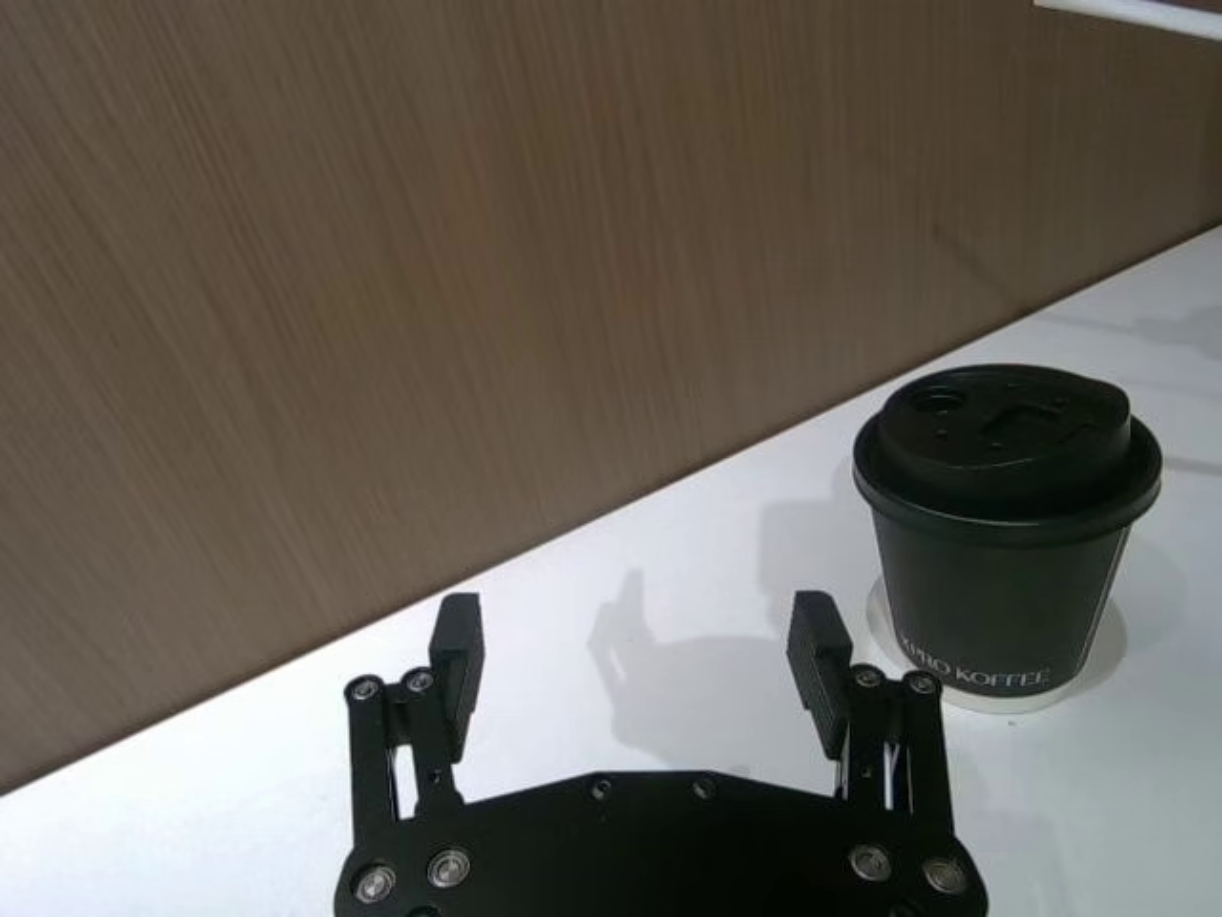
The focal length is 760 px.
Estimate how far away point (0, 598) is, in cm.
31.4
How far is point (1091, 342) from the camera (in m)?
0.491
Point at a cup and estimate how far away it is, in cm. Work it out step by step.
Position in the image: (1003, 476)
Edge pixels: (854, 463), (1113, 575)
Span in pixels = √((1113 - 854)² + (575 - 463)²) = 282 px
Real span ≈ 8.6 cm
Distance from the camera = focal length × real span / span in pixels = 760 × 8.6 / 282 = 23.2 cm
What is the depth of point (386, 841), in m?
0.100
